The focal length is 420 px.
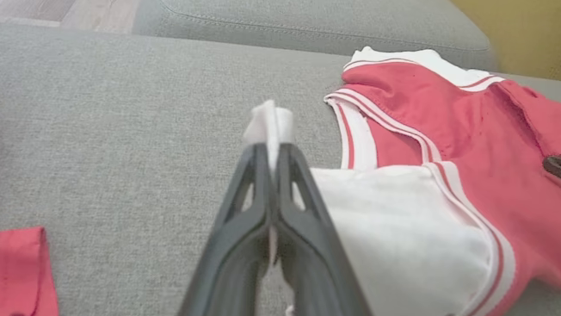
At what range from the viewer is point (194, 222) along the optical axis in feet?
0.724

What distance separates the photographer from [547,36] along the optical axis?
638mm

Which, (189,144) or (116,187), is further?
(189,144)

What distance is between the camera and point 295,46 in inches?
22.64

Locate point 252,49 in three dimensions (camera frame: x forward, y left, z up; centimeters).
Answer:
(41.5, 2.8, 10.9)

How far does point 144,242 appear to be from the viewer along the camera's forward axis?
0.679ft

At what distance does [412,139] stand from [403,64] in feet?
0.299

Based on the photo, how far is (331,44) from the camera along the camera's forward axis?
0.581 meters

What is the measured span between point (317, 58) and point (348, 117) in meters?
0.113

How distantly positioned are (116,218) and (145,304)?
50 mm

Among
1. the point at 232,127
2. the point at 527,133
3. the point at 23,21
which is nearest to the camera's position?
the point at 232,127

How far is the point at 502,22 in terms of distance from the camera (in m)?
0.711

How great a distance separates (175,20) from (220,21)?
0.060 metres

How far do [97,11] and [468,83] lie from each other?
116.1cm

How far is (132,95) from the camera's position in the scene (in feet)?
0.979

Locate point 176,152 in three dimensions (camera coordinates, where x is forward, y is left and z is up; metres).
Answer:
(0.258, 0.063, 0.003)

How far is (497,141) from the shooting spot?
0.978 feet

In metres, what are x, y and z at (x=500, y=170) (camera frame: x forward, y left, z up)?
(0.272, -0.140, -0.007)

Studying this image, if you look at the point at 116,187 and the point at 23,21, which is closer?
the point at 116,187

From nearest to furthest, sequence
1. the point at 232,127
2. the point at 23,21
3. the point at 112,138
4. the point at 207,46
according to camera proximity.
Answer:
the point at 112,138 < the point at 232,127 < the point at 207,46 < the point at 23,21

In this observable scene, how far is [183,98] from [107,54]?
9.6 centimetres

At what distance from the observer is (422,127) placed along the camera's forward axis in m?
0.316

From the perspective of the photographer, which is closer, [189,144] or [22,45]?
[189,144]
